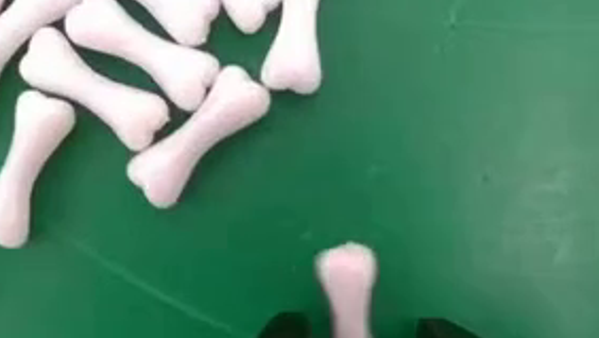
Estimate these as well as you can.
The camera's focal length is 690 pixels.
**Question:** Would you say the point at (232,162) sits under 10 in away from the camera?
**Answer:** Yes.

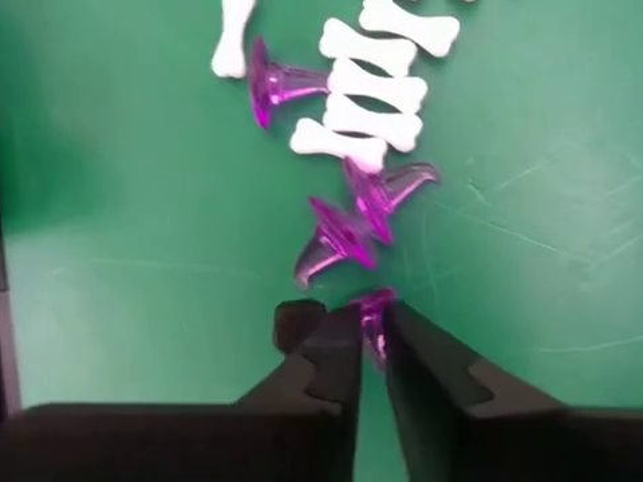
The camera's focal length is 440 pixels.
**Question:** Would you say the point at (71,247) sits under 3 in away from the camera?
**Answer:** No.

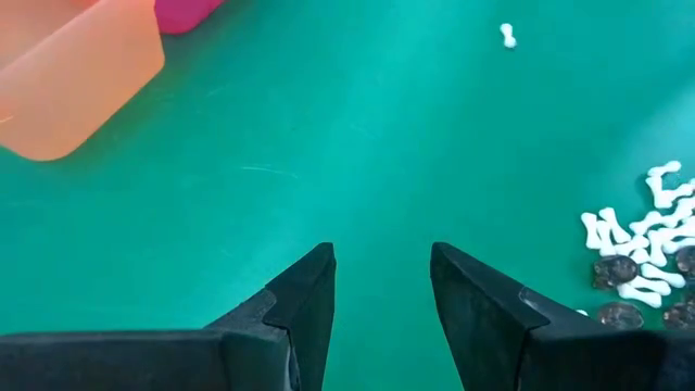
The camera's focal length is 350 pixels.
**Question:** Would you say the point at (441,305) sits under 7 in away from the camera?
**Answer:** Yes.

